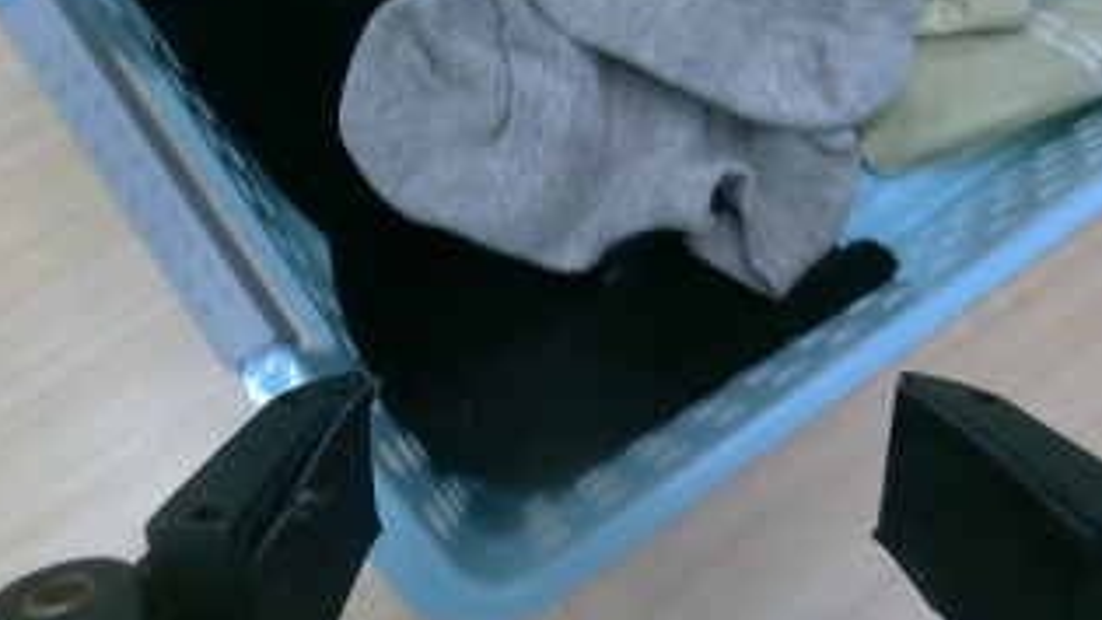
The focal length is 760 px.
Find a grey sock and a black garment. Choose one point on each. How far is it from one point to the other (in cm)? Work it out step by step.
Grey sock: at (523, 141), depth ~ 20.1 cm
Black garment: at (537, 362), depth ~ 20.6 cm
Gap in the image plane ~ 5.8 cm
Depth gap = 20.6 - 20.1 = 0.5 cm
Straight-line distance = sqrt(gap in the image plane**2 + depth gap**2) = sqrt(5.8**2 + 0.5**2) = 5.8 cm
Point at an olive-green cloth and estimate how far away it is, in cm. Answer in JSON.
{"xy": [995, 82], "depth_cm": 21.8}
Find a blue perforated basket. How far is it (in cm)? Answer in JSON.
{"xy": [488, 551], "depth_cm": 15.6}
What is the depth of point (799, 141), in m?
0.204
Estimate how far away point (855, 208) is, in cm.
23.3
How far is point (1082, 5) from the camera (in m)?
0.224
